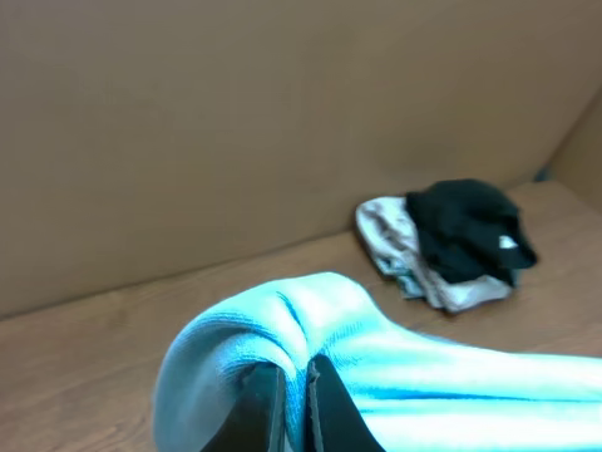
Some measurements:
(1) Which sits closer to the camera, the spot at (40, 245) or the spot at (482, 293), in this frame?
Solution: spot at (40, 245)
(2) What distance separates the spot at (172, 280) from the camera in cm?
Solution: 79.4
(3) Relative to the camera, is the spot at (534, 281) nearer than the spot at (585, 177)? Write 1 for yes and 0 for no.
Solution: 1
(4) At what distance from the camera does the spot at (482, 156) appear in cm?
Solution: 92.1
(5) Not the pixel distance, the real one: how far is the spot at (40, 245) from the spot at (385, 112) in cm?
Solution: 59.9
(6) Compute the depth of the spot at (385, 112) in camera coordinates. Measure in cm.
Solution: 69.9
